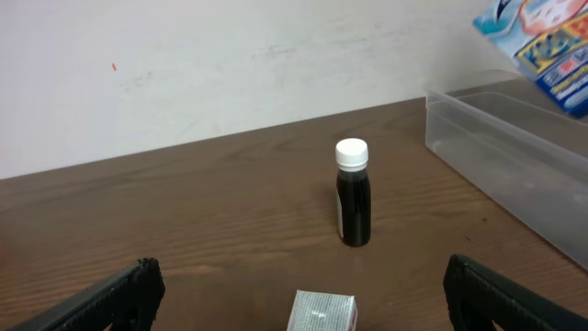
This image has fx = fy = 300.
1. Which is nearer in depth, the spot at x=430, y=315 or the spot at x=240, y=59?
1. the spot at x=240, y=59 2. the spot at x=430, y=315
2.
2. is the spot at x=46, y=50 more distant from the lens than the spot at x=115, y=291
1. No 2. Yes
2.
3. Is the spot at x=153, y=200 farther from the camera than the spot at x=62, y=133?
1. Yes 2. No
2.
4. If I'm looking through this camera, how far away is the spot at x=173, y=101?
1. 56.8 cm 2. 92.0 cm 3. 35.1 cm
1.
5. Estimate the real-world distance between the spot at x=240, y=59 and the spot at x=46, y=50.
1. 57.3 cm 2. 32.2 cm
2.
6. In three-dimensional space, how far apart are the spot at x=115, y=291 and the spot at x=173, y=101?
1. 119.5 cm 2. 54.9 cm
2.
